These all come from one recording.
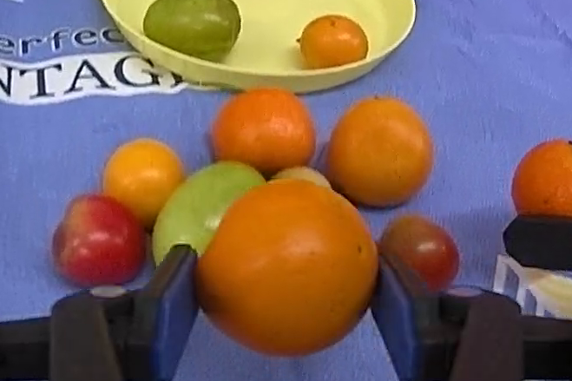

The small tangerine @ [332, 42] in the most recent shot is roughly 3.4 centimeters across.
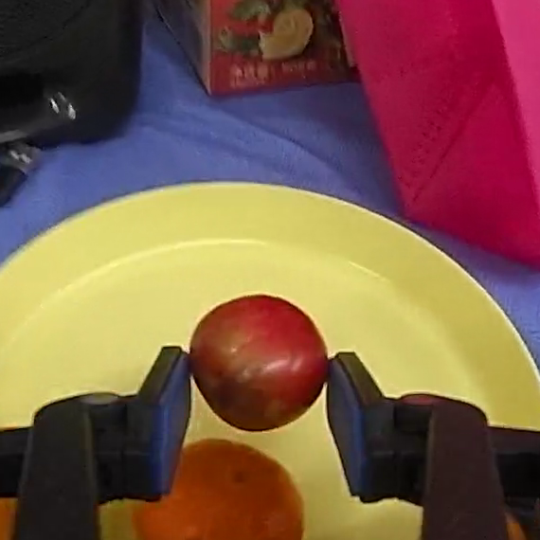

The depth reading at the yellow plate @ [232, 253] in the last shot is 24.8 centimeters.
